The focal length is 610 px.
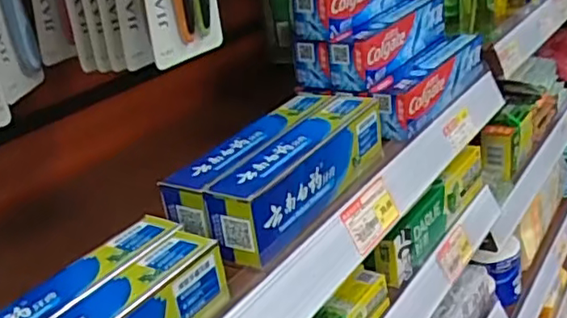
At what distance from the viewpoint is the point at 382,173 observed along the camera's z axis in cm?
51.8

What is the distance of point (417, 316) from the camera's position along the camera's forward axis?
2.012 ft

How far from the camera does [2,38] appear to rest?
0.443 metres

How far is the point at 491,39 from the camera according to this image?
0.728 m

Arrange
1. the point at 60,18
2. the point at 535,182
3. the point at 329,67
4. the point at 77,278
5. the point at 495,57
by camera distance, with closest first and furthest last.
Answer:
the point at 77,278 → the point at 60,18 → the point at 329,67 → the point at 495,57 → the point at 535,182

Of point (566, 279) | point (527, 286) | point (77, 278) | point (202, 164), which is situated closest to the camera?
point (77, 278)

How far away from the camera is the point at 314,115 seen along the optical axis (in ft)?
1.683

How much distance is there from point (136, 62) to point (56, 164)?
220 millimetres

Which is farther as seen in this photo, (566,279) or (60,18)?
(566,279)

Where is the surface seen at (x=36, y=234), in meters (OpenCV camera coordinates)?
(-0.224, 0.069, 0.556)

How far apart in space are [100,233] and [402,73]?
0.337 metres

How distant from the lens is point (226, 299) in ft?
1.235

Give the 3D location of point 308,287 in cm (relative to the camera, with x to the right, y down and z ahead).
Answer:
(1.7, 8.9, 42.6)

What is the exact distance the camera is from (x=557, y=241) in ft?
4.234

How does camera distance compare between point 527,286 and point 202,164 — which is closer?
point 202,164

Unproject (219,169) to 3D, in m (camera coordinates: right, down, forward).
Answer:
(-0.046, 0.008, 0.443)

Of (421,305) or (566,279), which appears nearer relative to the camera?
(421,305)

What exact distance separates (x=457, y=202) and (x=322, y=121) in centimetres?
29.8

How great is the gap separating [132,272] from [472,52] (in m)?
0.486

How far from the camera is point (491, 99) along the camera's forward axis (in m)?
0.701

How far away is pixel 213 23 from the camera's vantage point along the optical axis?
0.479 m

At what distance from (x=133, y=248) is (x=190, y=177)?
0.079 m

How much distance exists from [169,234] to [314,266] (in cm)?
11.3
